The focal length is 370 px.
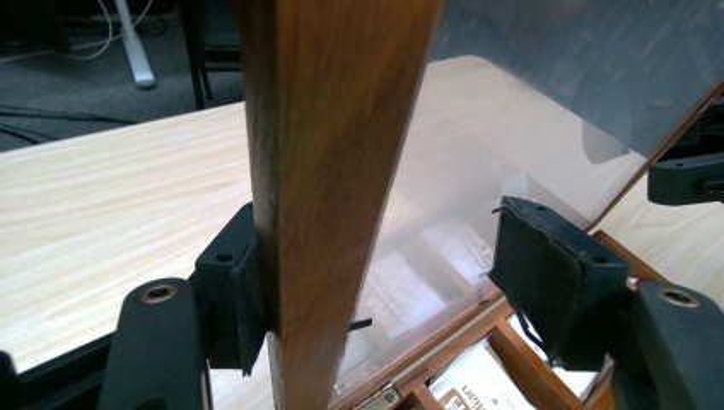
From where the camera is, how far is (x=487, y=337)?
0.676 feet

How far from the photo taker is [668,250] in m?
0.349

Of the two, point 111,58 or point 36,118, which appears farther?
point 111,58

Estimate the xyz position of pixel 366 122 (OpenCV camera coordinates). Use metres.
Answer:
(0.001, -0.011, 0.047)

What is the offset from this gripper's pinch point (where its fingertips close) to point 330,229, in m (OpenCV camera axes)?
(-0.015, -0.003, -0.054)

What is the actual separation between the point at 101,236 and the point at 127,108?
1.252 meters

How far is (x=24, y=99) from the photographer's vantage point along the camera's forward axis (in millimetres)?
1225

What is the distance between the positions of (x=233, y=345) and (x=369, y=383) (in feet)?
0.389

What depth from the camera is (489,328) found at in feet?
0.663

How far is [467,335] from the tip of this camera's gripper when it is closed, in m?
0.116

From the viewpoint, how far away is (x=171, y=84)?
4.680 ft

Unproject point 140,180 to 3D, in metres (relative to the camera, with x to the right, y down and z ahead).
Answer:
(-0.182, -0.020, 0.305)

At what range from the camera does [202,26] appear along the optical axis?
0.961m

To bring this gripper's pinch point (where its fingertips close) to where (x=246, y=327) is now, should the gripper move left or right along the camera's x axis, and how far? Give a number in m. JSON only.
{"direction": "left", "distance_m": 0.032}

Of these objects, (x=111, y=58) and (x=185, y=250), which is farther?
(x=111, y=58)

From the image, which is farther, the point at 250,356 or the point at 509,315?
the point at 509,315

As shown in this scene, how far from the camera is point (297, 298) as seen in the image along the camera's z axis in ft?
0.217

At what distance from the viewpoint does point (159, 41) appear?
5.371ft

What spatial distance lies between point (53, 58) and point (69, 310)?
1677mm

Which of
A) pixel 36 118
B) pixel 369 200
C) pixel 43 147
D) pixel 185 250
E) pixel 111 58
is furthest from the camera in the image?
pixel 111 58

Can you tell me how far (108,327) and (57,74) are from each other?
158.3 cm

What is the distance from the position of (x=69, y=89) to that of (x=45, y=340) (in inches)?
57.57

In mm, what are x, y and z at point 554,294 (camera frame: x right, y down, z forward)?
(38, 18, 72)

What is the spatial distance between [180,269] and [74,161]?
0.151 metres

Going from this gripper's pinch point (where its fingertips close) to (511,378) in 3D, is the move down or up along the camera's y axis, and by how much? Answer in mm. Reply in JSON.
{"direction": "down", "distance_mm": 88}

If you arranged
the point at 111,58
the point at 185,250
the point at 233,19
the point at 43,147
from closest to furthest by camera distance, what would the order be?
the point at 185,250, the point at 43,147, the point at 233,19, the point at 111,58

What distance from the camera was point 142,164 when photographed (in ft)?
1.043
